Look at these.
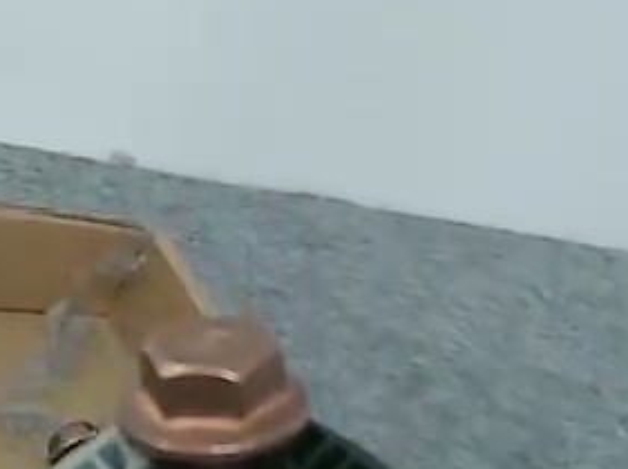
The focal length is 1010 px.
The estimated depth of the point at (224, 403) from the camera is 11.6 cm.
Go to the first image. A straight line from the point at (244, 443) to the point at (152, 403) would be 1.3 cm long.
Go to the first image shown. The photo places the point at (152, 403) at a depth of 12.0 cm.
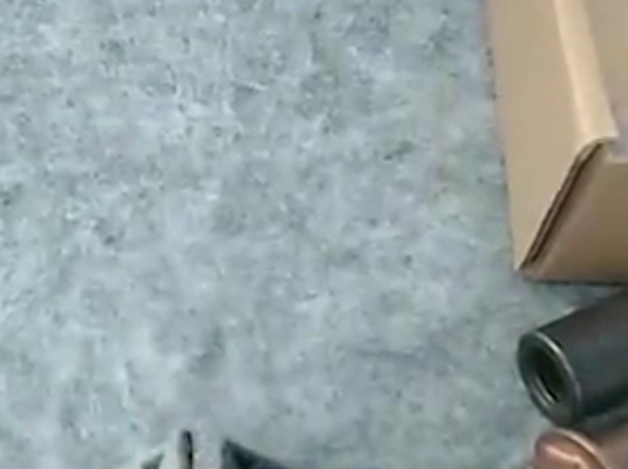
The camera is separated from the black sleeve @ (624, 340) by 17.8 cm.
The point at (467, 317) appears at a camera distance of 20.0 cm.
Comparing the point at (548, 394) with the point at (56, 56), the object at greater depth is the point at (56, 56).
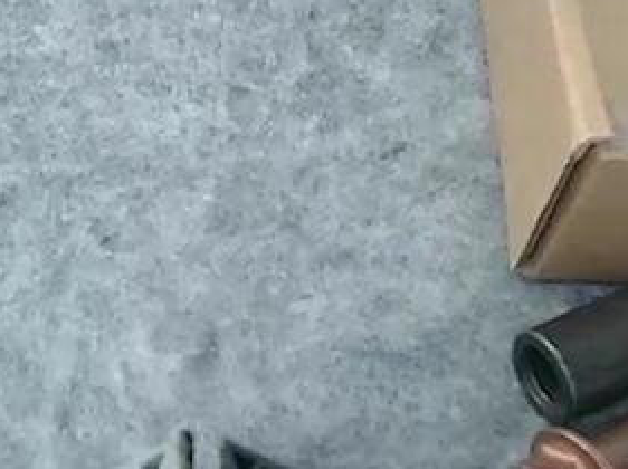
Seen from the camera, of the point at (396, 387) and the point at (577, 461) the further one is the point at (396, 387).
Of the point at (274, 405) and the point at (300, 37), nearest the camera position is the point at (274, 405).
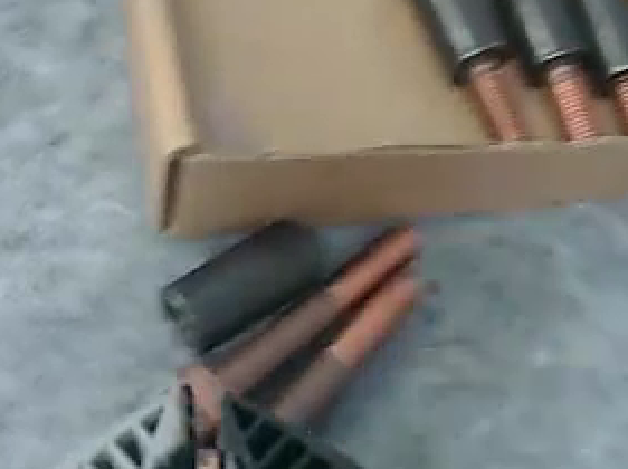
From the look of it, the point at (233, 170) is 21.3 cm from the camera.
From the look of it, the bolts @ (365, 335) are 22.8 cm from the camera.
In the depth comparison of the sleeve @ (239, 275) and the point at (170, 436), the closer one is the point at (170, 436).
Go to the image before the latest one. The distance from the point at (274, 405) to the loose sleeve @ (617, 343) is 6.1 cm.
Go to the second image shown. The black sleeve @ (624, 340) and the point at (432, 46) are 9.0 cm apart.
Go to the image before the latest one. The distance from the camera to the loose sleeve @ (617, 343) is 17.4 cm.
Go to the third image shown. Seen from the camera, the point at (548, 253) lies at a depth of 19.2 cm.
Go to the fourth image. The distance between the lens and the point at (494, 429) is 23.4 cm.
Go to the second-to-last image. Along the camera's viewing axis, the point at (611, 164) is 16.6 cm out.
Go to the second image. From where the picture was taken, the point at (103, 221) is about 20.0 cm away.
